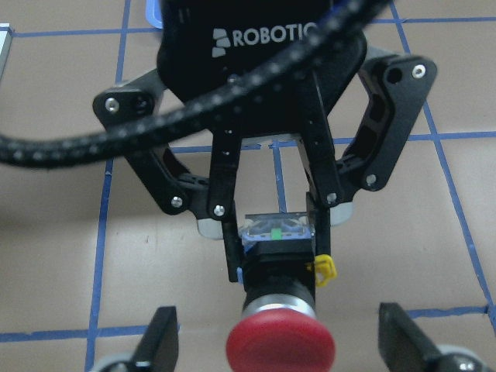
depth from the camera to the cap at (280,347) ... 0.12 metres.
